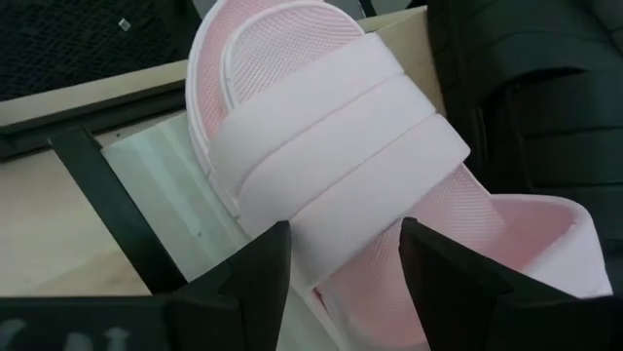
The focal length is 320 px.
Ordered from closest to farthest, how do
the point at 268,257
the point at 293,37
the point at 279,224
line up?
the point at 268,257 < the point at 279,224 < the point at 293,37

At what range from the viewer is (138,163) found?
12.0 cm

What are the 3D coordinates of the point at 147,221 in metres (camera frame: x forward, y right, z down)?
(0.115, -0.061, 0.016)

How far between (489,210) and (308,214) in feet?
0.31

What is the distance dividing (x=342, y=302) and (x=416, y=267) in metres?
0.04

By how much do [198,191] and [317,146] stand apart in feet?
0.17

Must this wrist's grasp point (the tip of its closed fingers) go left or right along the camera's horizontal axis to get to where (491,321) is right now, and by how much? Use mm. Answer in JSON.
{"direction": "right", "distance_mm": 23}

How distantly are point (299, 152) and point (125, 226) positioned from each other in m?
0.07

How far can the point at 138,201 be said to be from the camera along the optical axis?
0.12 m

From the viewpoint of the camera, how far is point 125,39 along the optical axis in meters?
0.50

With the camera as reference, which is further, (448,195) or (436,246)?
(448,195)

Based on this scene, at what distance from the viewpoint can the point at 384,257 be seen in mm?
124

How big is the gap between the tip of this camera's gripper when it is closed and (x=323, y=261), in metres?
0.01

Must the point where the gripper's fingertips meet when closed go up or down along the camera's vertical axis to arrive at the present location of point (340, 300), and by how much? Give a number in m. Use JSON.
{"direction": "down", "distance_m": 0.026}

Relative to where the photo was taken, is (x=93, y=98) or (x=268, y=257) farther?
(x=93, y=98)

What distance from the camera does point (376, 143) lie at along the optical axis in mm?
117

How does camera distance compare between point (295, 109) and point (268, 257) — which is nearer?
point (268, 257)

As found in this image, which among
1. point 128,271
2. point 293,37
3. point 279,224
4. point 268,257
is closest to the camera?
point 268,257

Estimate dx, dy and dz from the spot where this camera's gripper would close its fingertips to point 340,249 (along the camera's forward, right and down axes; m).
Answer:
(0.000, -0.001, 0.005)

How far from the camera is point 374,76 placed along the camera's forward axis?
0.411 ft

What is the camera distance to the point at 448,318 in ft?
0.24

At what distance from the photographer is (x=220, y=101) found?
124mm

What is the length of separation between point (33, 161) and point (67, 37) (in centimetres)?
35.1

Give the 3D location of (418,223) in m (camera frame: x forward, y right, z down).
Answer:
(0.101, 0.033, 0.014)

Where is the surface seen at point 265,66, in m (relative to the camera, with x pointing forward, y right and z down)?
(0.126, -0.020, -0.045)

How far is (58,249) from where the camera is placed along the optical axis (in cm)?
24.4

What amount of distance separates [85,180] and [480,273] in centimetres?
12.4
